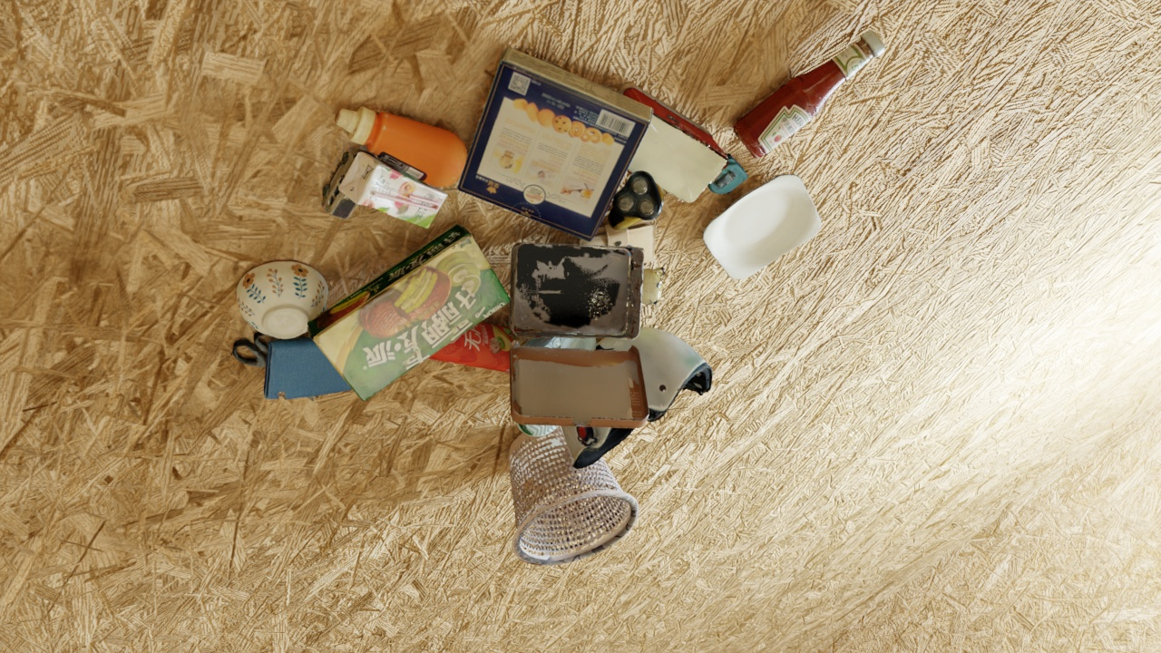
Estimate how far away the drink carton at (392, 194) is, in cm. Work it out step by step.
Edge pixels: (347, 171), (436, 215)
Physical size ~ 11.7 cm
Size in the image = sqrt((436 - 347)**2 + (215 - 171)**2) = 99 px
Focal length ~ 830 px
Distance from the camera = focal length * physical size / size in the image = 830 * 11.7 / 99 = 98.1 cm
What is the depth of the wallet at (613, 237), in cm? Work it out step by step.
Edge pixels: (582, 240), (655, 264)
Physical size ~ 11.1 cm
Size in the image = sqrt((655 - 582)**2 + (264 - 240)**2) = 77 px
Distance from the camera = focal length * physical size / size in the image = 830 * 11.1 / 77 = 119.6 cm
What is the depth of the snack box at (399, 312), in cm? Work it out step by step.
Edge pixels: (330, 363), (486, 258)
Physical size ~ 24.4 cm
Size in the image = sqrt((486 - 330)**2 + (363 - 258)**2) = 188 px
Distance from the camera = focal length * physical size / size in the image = 830 * 24.4 / 188 = 107.7 cm
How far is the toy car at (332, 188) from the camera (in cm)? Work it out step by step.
Edge pixels: (355, 147), (333, 216)
Physical size ~ 8.5 cm
Size in the image = sqrt((355 - 333)**2 + (216 - 147)**2) = 72 px
Distance from the camera = focal length * physical size / size in the image = 830 * 8.5 / 72 = 98.0 cm
